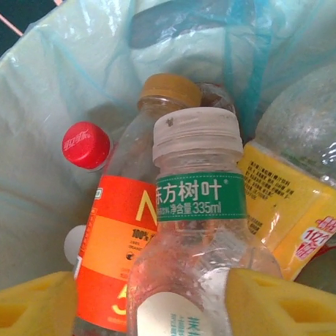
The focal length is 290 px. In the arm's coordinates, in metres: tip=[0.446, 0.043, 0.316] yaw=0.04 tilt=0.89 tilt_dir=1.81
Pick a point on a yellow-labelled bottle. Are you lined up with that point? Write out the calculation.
Yellow-labelled bottle: at (298, 198)
Going straight down, the gripper lands at: (159, 287)
Offset right in the picture ≈ 0.058 m
Offset up in the picture ≈ 0.036 m
Picture right, in the arm's axes = (cos(yaw), sin(yaw)) = (cos(0.04), sin(0.04)) = (0.999, 0.040)
Picture up, in the arm's axes = (-sin(yaw), cos(yaw)) = (-0.040, 0.999)
Move = offset right * picture right + offset up * picture up = 0.058 * (0.999, 0.040) + 0.036 * (-0.040, 0.999) = (0.057, 0.038) m
Goal = tip + move = (0.446, 0.043) + (0.057, 0.038) = (0.503, 0.081) m
Length of the move = sqrt(0.057^2 + 0.038^2) = 0.069 m
Lined up (within 0.02 m)? 0.069 >= 0.02, so no
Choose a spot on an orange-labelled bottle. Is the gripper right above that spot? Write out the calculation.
Orange-labelled bottle: at (119, 227)
Going straight down, the gripper lands at: (159, 287)
Offset right in the picture ≈ -0.025 m
Offset up in the picture ≈ 0.029 m
Picture right, in the arm's axes = (cos(yaw), sin(yaw)) = (cos(0.04), sin(0.04)) = (0.999, 0.040)
Picture up, in the arm's axes = (-sin(yaw), cos(yaw)) = (-0.040, 0.999)
Move = offset right * picture right + offset up * picture up = -0.025 * (0.999, 0.040) + 0.029 * (-0.040, 0.999) = (-0.026, 0.028) m
Goal = tip + move = (0.446, 0.043) + (-0.026, 0.028) = (0.420, 0.071) m
Length of the move = sqrt((-0.026)^2 + 0.028^2) = 0.038 m
Lined up (within 0.02 m)? 0.038 >= 0.02, so no
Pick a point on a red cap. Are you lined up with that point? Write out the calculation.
Red cap: at (87, 143)
Going straight down, the gripper lands at: (159, 287)
Offset right in the picture ≈ -0.052 m
Offset up in the picture ≈ 0.088 m
Picture right, in the arm's axes = (cos(yaw), sin(yaw)) = (cos(0.04), sin(0.04)) = (0.999, 0.040)
Picture up, in the arm's axes = (-sin(yaw), cos(yaw)) = (-0.040, 0.999)
Move = offset right * picture right + offset up * picture up = -0.052 * (0.999, 0.040) + 0.088 * (-0.040, 0.999) = (-0.055, 0.086) m
Goal = tip + move = (0.446, 0.043) + (-0.055, 0.086) = (0.391, 0.129) m
Length of the move = sqrt((-0.055)^2 + 0.086^2) = 0.102 m
Lined up (within 0.02 m)? 0.102 >= 0.02, so no
